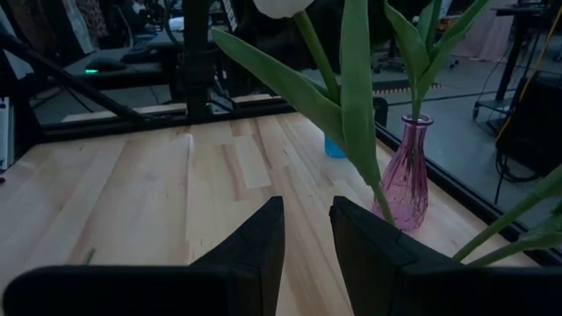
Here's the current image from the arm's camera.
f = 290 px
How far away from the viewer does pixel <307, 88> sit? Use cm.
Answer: That's 11.2 cm.
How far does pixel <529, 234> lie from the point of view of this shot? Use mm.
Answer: Somewhere near 119 mm.
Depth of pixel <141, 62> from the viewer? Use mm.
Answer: It's about 1016 mm away.
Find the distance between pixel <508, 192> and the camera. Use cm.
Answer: 172.9 cm, roughly.
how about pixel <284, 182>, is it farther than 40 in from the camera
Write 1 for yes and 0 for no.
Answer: 0
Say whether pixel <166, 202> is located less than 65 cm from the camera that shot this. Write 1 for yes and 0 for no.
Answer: 1
